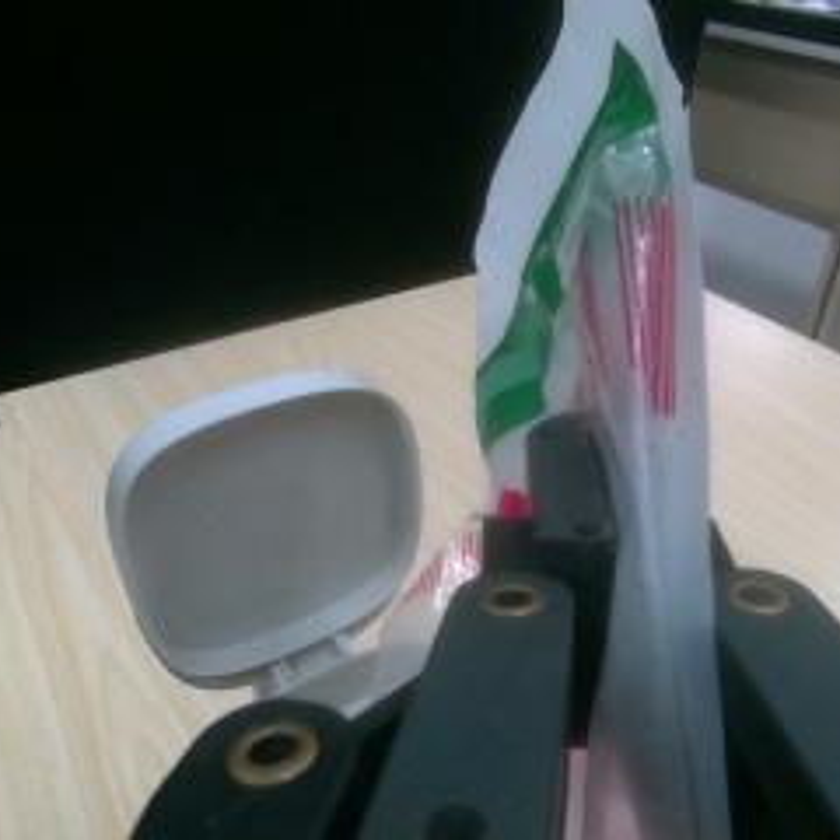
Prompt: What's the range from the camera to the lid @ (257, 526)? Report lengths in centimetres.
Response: 18 centimetres

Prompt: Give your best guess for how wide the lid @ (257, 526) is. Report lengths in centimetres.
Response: 8 centimetres

